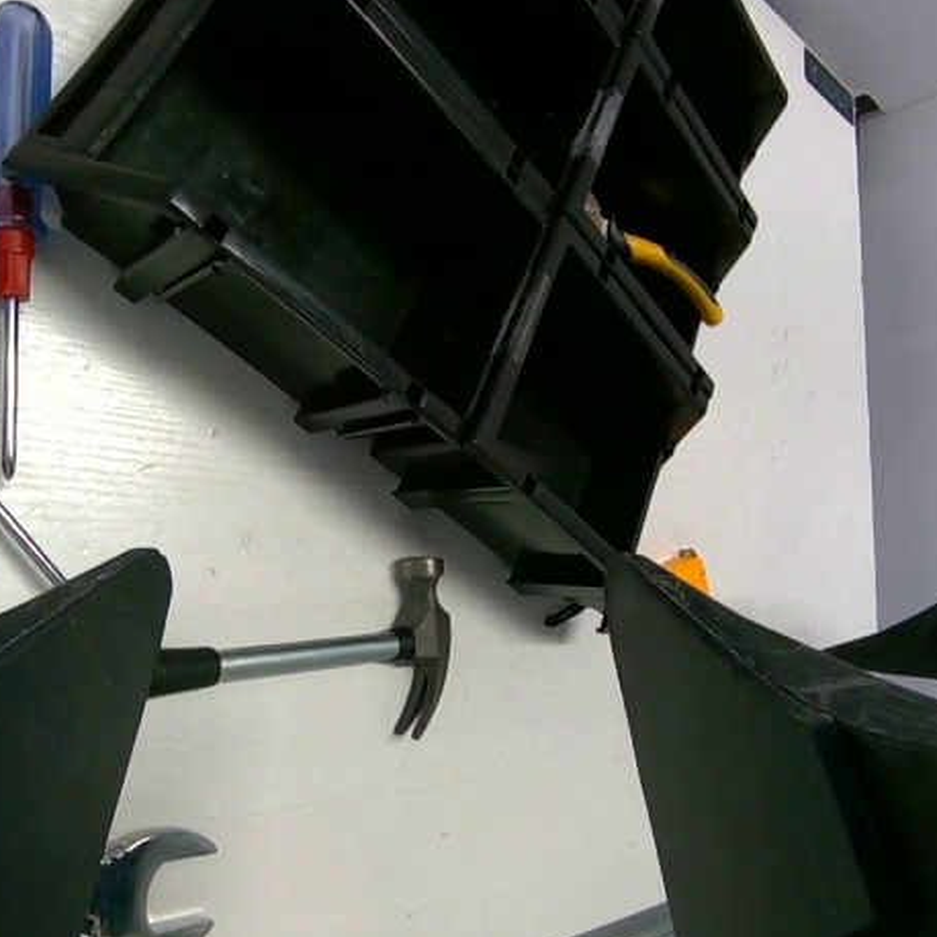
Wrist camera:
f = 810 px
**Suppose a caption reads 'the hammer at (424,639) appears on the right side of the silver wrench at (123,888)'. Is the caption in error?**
no

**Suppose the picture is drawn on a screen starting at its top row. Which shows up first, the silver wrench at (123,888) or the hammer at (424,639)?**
the hammer

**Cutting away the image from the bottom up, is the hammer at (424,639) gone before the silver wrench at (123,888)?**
no

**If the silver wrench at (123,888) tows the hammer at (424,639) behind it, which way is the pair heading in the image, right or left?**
left

